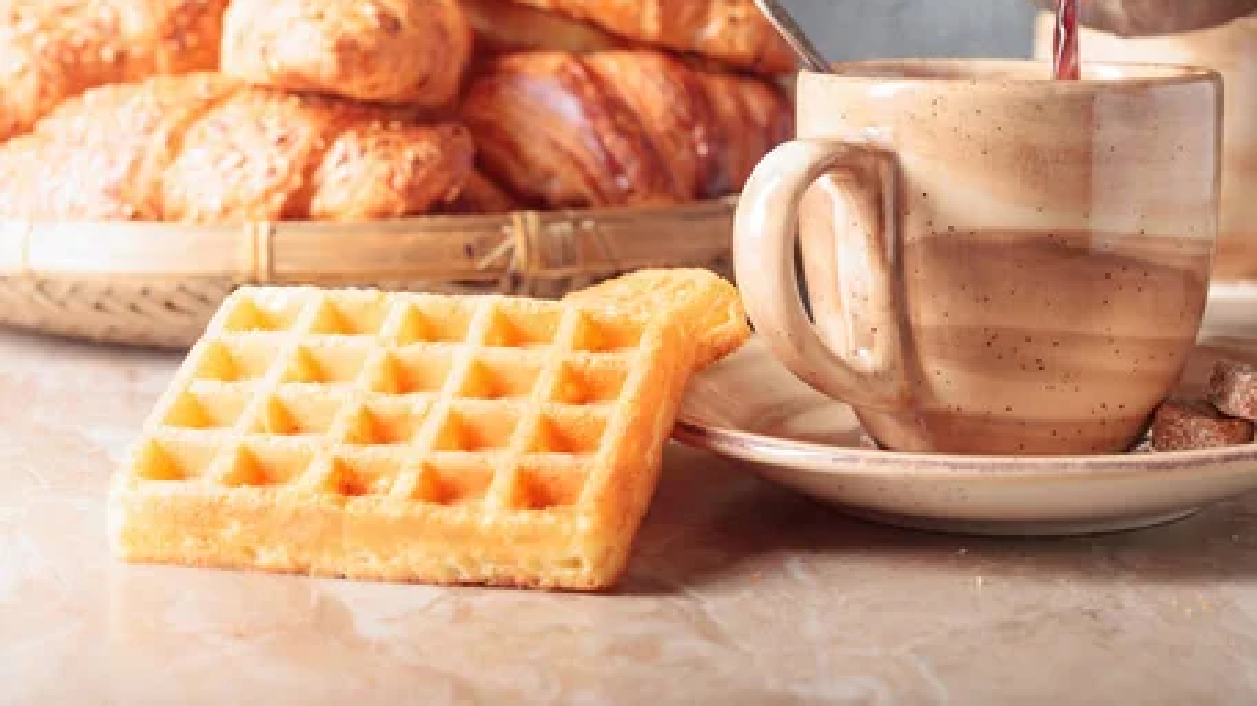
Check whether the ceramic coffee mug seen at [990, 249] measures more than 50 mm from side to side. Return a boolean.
true

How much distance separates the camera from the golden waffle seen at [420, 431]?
It's 589 mm away.

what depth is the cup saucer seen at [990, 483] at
That's 558 mm.

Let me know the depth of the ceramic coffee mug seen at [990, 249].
The ceramic coffee mug seen at [990, 249] sits about 588 mm away.

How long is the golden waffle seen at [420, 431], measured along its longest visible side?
Roughly 131 mm.

